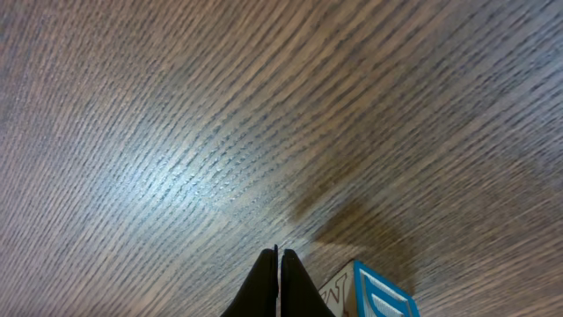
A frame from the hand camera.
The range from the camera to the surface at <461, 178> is 9 centimeters.
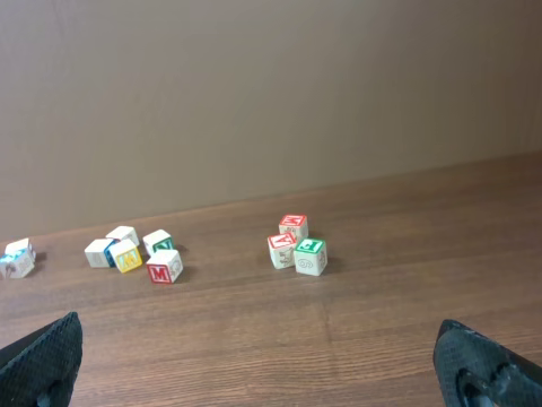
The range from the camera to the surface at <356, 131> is 62 centimeters.
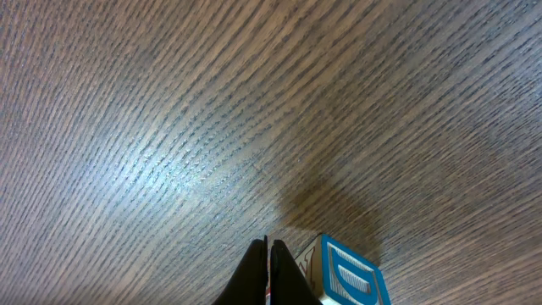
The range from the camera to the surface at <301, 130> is 9 centimeters.
